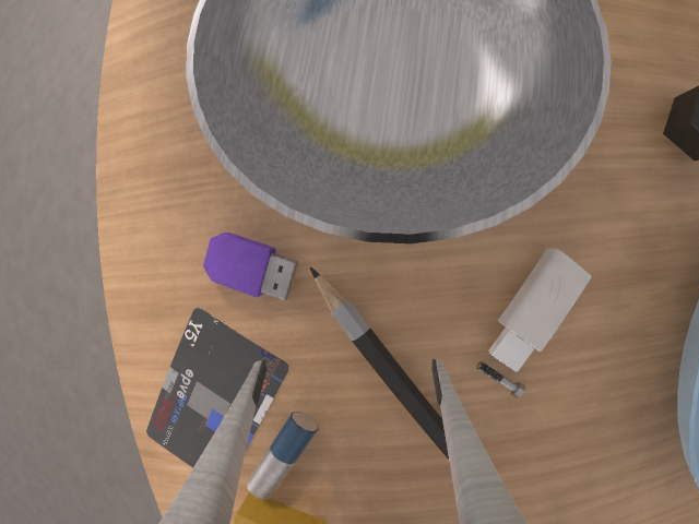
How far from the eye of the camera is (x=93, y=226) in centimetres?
109.5

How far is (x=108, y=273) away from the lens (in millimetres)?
188

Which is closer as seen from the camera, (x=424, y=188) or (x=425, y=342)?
(x=424, y=188)

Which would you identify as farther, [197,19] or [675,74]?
[675,74]

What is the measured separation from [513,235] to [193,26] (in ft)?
0.515

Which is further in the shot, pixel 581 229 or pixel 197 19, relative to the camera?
pixel 581 229

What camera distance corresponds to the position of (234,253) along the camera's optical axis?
168mm

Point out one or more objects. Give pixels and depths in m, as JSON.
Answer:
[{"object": "card", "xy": [209, 385], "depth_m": 0.183}, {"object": "bolt", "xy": [502, 380], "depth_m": 0.163}, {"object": "battery", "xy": [282, 454], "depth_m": 0.167}, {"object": "cube", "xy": [698, 124], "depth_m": 0.125}, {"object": "bowl", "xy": [399, 107], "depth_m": 0.163}, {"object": "pencil", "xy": [383, 362], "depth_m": 0.164}]

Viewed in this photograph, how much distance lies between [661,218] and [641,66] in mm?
81

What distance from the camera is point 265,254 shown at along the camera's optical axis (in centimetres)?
16.7

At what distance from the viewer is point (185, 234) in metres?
0.181

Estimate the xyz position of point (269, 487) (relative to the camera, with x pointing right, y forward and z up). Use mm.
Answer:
(-40, 170, -108)

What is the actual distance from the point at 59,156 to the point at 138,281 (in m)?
1.336

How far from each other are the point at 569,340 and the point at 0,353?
1902 mm

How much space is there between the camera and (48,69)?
110.2cm

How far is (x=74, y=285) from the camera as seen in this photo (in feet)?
3.664

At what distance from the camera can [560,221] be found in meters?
0.161

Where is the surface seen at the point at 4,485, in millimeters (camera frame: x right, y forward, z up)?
(-1774, 1275, -1107)
